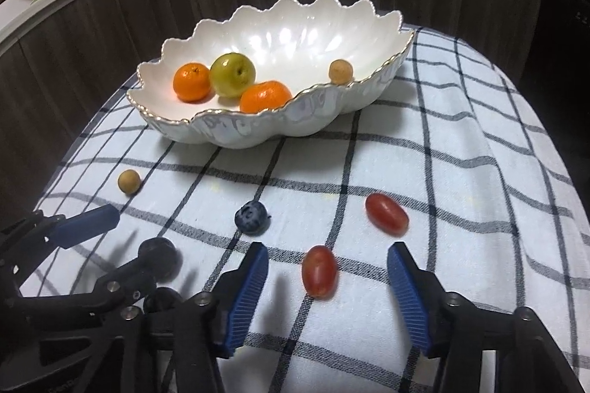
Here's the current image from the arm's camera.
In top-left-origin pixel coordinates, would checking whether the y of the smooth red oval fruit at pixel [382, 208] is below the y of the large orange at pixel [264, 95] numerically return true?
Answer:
No
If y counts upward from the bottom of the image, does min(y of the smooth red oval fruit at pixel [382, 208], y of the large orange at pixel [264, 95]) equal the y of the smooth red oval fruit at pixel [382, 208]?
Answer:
Yes
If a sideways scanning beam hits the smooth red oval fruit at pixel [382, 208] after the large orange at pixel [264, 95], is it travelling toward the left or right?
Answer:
Right
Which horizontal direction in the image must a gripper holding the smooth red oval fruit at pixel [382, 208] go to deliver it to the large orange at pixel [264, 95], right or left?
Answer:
Left
